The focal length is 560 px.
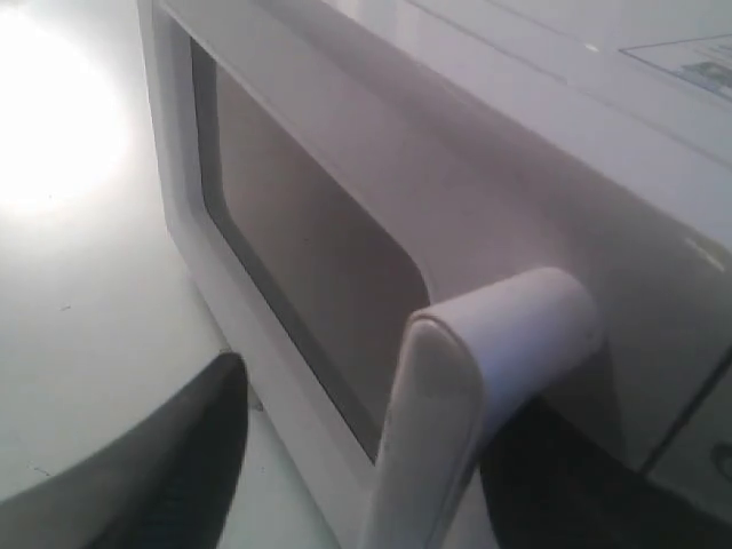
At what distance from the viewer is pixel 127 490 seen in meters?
0.068

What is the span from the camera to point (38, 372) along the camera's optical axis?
1.105ft

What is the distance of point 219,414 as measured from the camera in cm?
9.4

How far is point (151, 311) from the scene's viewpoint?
37.9 cm

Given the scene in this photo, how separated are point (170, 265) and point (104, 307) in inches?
2.14

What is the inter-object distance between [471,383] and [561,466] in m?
0.016

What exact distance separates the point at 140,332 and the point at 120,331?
0.040 ft

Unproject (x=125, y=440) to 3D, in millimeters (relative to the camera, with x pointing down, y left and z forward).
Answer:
(27, 34, 81)

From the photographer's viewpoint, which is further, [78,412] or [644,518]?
[78,412]

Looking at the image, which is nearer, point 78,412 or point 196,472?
point 196,472

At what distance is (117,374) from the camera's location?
0.338m

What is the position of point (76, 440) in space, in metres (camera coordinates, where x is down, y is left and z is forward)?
(0.102, 0.154, 0.303)

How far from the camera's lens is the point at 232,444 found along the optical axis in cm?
10.5

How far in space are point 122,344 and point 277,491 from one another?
141mm

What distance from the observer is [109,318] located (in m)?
0.373

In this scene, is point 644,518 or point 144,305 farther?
point 144,305

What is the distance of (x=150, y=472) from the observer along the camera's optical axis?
0.072 meters

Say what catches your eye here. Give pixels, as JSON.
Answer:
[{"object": "handle", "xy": [458, 389]}]
